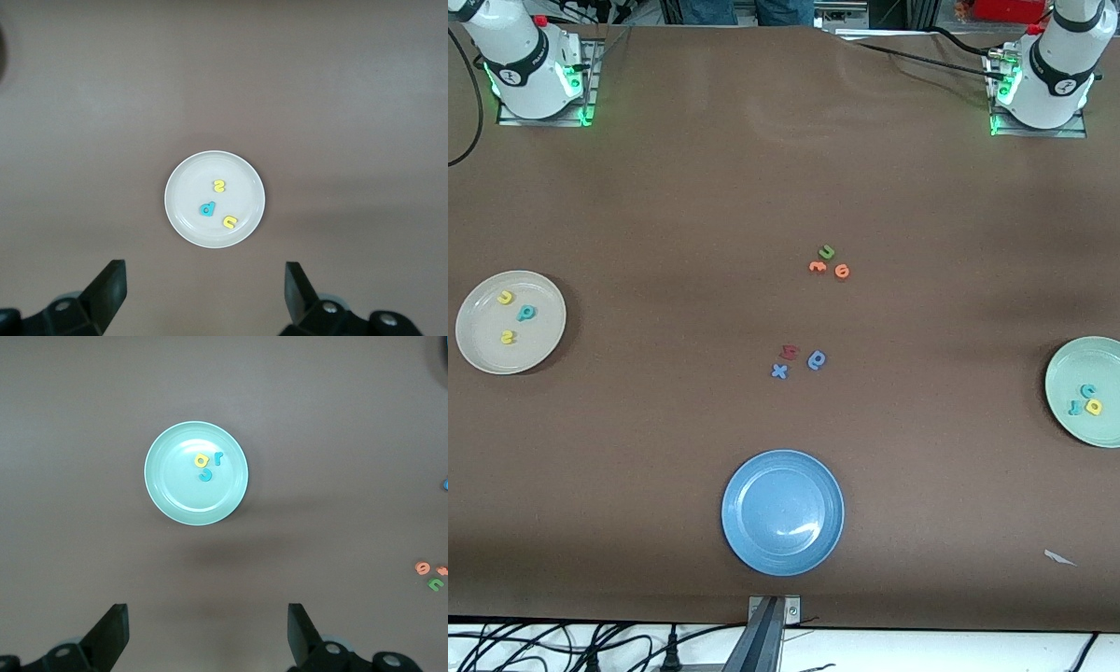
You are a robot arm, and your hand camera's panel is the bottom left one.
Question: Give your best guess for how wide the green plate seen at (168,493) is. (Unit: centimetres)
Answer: 19.8 centimetres

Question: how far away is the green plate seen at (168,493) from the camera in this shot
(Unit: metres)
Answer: 0.534 metres

